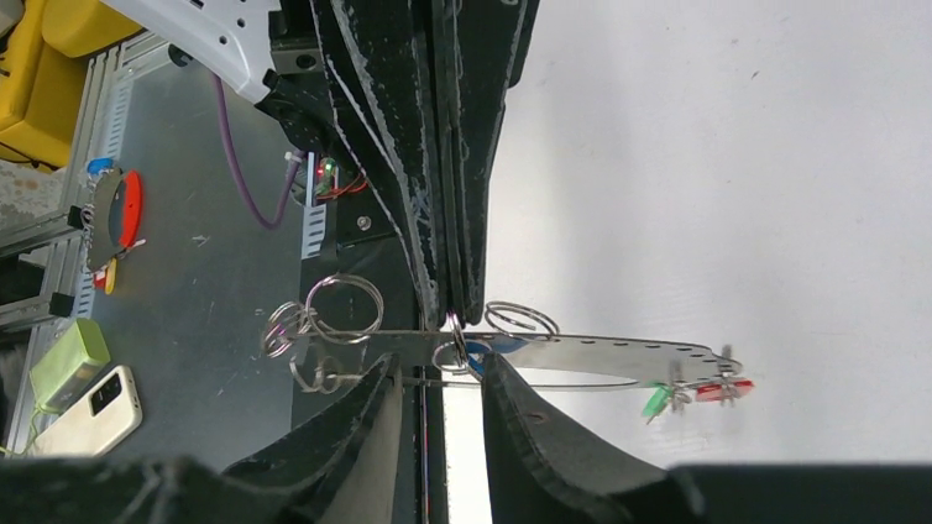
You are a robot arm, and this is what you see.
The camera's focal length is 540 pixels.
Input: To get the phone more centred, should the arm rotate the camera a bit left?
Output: yes
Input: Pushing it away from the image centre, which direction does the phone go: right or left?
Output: left
